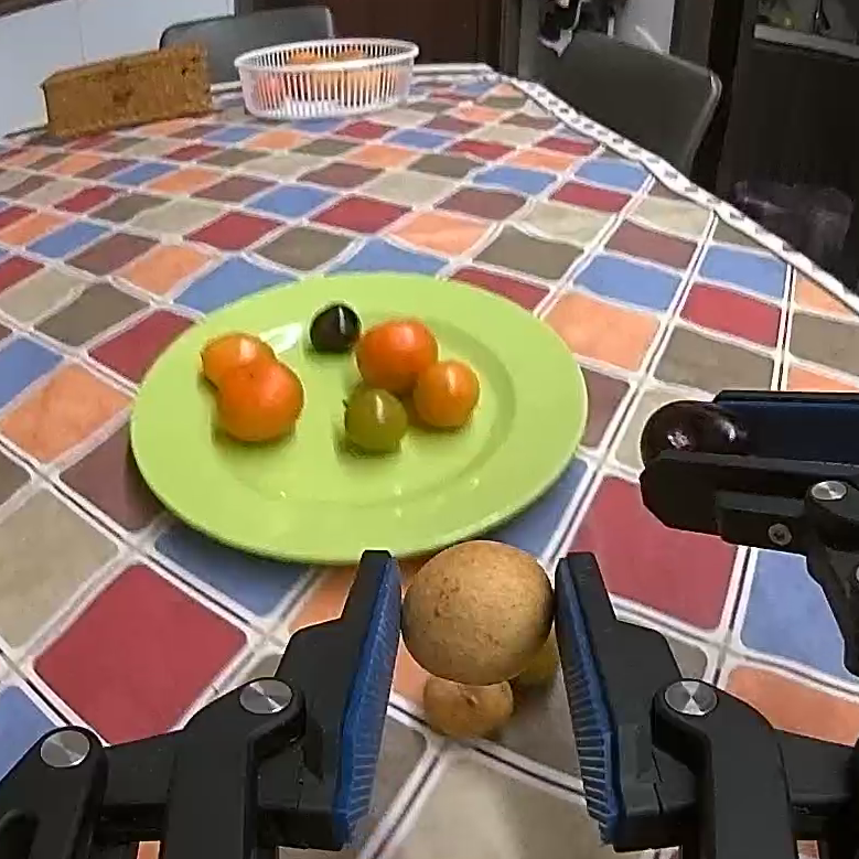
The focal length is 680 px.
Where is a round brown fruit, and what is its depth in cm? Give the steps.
Pixel: (481, 602)
Edge pixels: (476, 540), (476, 684)
Size in the image = 684 − 540 = 144 px
Actual size ≈ 2.5 cm
Depth = focal length × actual size / size in the image = 680 × 2.5 / 144 = 11.8 cm
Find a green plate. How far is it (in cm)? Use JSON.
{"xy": [303, 497], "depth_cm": 27.7}
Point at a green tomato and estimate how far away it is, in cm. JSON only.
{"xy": [376, 422], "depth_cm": 29.2}
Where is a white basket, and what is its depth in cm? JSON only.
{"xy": [328, 74], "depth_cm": 78.0}
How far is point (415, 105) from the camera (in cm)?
86.3
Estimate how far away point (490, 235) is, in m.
0.510
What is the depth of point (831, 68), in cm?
191.9
